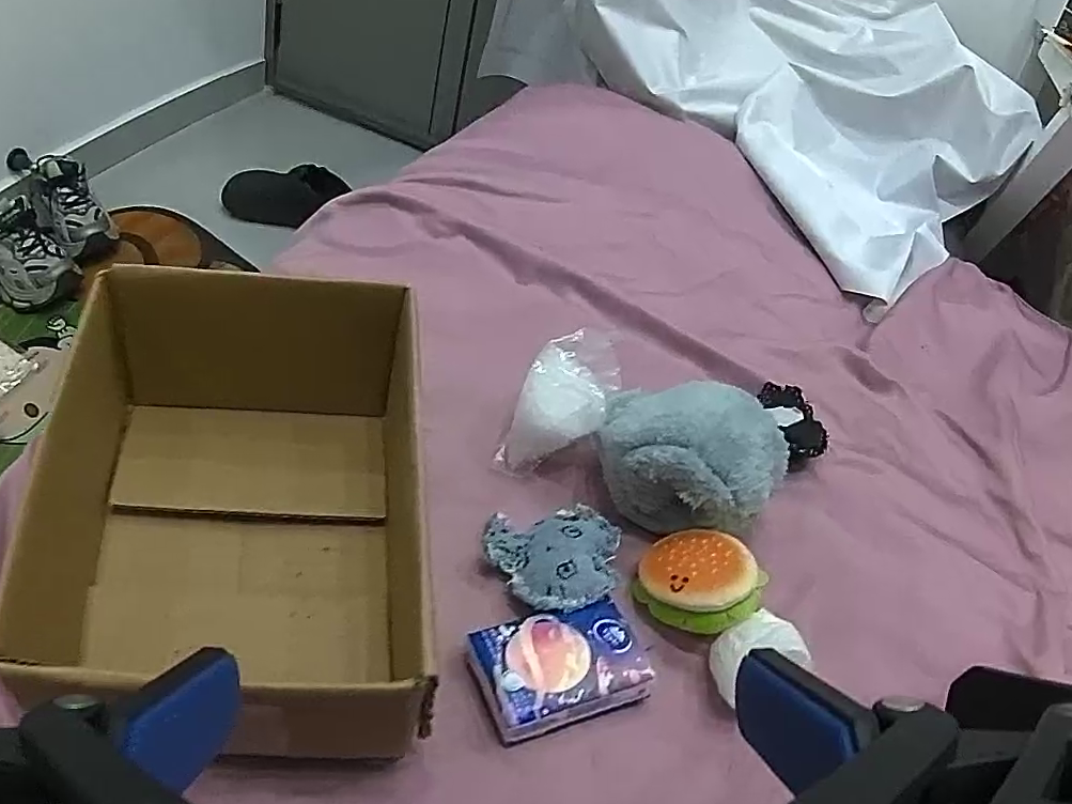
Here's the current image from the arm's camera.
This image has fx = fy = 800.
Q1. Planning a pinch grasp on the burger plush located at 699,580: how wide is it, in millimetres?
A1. 60 millimetres.

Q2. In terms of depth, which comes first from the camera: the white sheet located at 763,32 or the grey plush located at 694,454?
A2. The grey plush.

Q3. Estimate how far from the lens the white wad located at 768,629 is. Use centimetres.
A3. 33.7 centimetres.

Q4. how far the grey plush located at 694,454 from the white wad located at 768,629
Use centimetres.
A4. 8.7 centimetres.

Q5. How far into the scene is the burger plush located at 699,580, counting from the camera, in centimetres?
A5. 34.8 centimetres.

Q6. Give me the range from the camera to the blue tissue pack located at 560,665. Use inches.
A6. 13.1 inches.

